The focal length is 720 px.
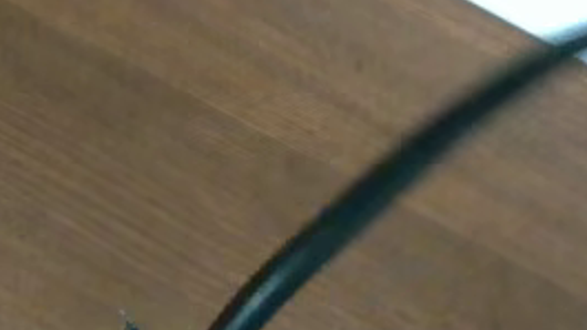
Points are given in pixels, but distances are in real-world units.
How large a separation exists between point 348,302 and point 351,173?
0.248ft

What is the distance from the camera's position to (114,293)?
38.5cm

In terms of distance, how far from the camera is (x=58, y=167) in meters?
0.39

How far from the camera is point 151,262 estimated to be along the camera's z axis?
39.5 centimetres

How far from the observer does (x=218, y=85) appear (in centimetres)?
43.0

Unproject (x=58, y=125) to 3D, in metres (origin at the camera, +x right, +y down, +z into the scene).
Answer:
(-0.134, -0.023, 0.397)

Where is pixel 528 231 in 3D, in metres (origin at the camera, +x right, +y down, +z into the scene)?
(0.141, 0.040, 0.466)

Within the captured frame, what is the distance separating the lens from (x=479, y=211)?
0.46 m

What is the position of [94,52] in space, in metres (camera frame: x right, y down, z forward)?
(-0.118, -0.067, 0.412)

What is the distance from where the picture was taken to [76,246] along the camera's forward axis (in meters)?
0.38

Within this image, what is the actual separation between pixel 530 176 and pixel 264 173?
171mm

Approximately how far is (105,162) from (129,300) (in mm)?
78

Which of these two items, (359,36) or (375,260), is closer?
(375,260)

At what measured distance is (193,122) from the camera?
420 mm

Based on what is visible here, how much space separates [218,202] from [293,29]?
0.12 meters

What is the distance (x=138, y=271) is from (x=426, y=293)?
169 millimetres

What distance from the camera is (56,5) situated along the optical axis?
41.2 centimetres

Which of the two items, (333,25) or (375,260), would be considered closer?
(375,260)

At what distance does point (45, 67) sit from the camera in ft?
1.32

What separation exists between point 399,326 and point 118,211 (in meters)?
0.17
